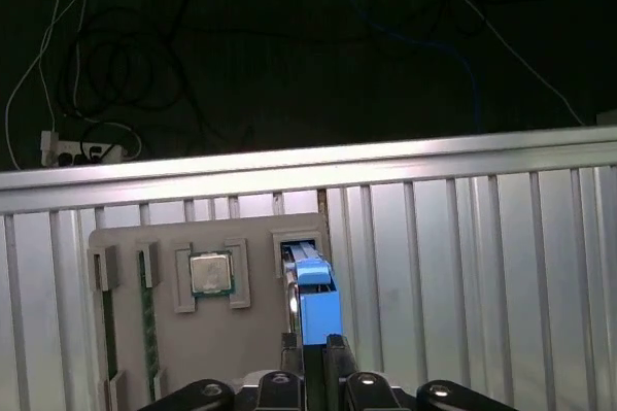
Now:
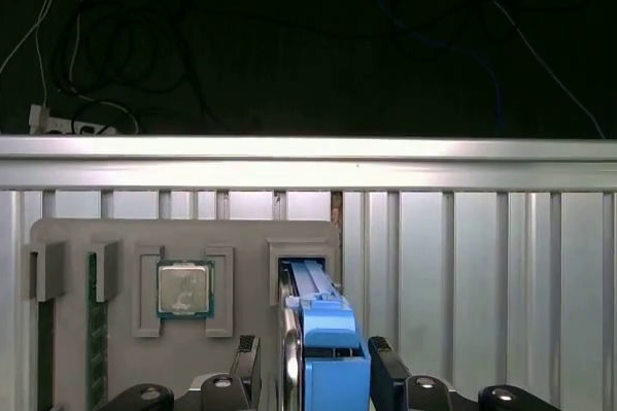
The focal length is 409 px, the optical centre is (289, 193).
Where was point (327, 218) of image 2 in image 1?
[315, 210]
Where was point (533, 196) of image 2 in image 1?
[474, 180]
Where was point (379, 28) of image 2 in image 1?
[358, 32]
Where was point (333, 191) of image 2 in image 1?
[318, 189]
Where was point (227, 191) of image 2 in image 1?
[236, 196]
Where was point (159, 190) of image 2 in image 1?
[183, 199]
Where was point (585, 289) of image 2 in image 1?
[521, 249]
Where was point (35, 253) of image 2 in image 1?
[97, 255]
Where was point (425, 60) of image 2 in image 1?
[403, 58]
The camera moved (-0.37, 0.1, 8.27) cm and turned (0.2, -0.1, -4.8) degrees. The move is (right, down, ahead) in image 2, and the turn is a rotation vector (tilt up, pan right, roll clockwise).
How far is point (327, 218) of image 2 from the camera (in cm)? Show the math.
Match in image 1: (315, 210)
Lens distortion: small
With the camera's turn undone = (315, 210) rotated by (-0.2, 0.1, 4.8) degrees = (314, 214)
Parallax in x = 314 − 327 = -13 px
Pixels from centre = 314 − 289 = 25 px
Depth = (focal length × move right − pixels from centre × move ahead) / parallax = (409 × (-0.37) − 25 × 8.27) / (-13) = (-151.33 − 206.75) / (-13) = -358.08 / (-13) = 27.5 cm
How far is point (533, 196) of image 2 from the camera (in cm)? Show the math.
Match in image 1: (474, 180)
Lens distortion: small
With the camera's turn undone = (474, 180) rotated by (-0.2, 0.1, 4.8) degrees = (475, 197)
Parallax in x = 475 − 533 = -58 px
Pixels from centre = 475 − 289 = 186 px
Depth = (focal length × move right − pixels from centre × move ahead) / parallax = (409 × (-0.37) − 186 × 8.27) / (-58) = (-151.33 − 1538.22) / (-58) = -1689.55 / (-58) = 29.1 cm
